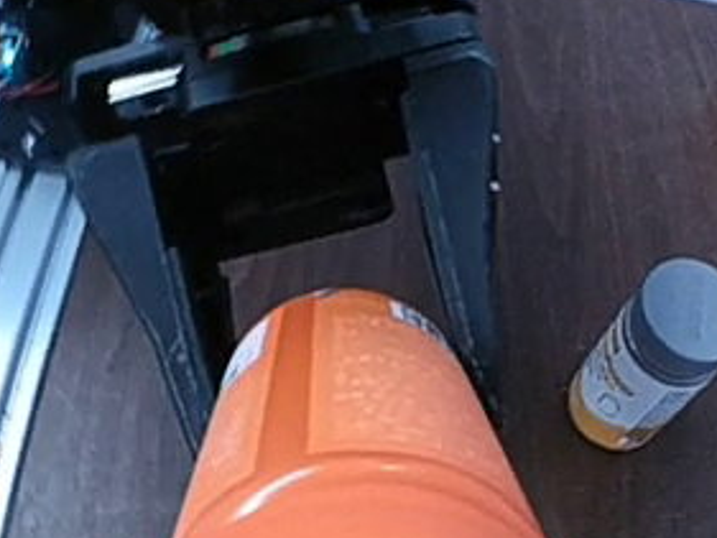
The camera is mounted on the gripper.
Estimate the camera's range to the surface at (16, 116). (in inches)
Maybe 19.9 inches.
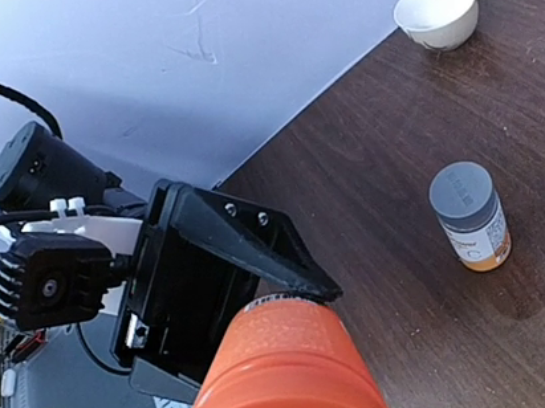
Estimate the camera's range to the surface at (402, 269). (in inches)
Maybe 17.3 inches.
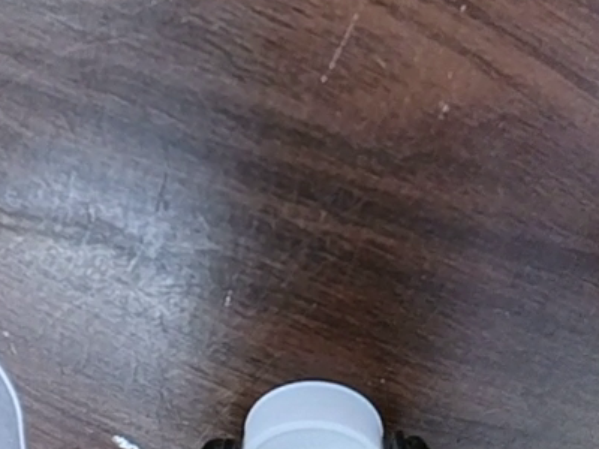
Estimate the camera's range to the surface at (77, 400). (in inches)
Maybe 4.0 inches.
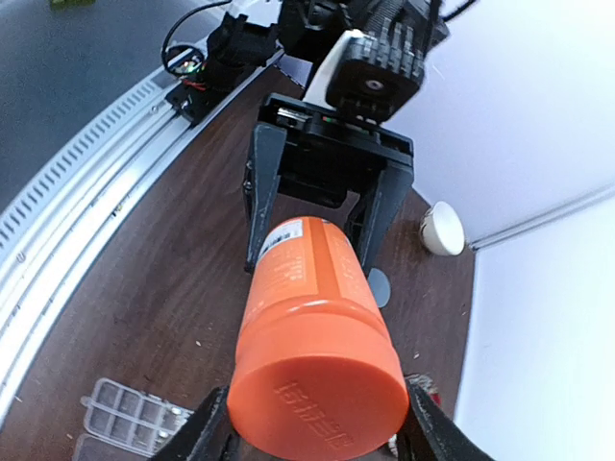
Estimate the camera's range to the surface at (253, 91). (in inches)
Maybe 21.4 inches.
